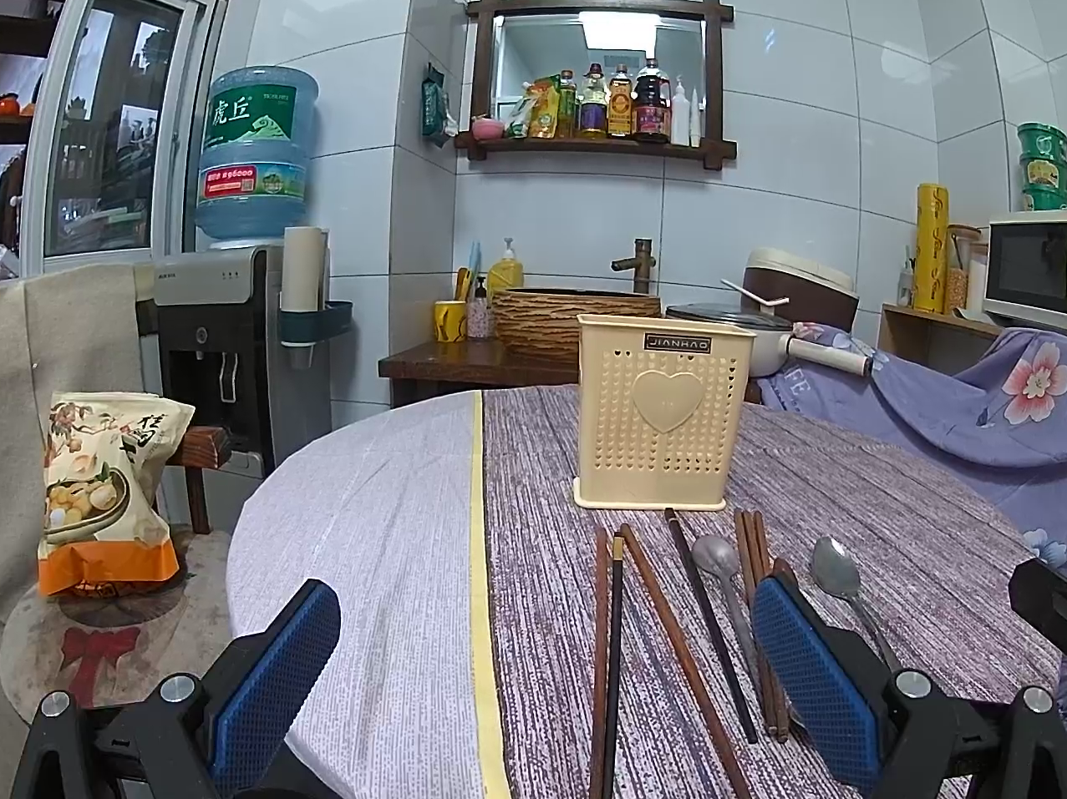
- viewer distance to the snack bag near column 110, row 445 (centimeters): 40.9
- viewer distance to the metal spoon near column 834, row 569 (centimeters): 30.6
- viewer distance to the cream perforated utensil holder (centimeters): 39.0
- viewer distance to the dark chopstick near column 630, row 539 (centimeters): 36.7
- the cream perforated utensil holder width across (centimeters): 13.0
- straight-line distance the snack bag near column 110, row 445 to the cream perforated utensil holder near column 663, row 385 (centimeters): 57.0
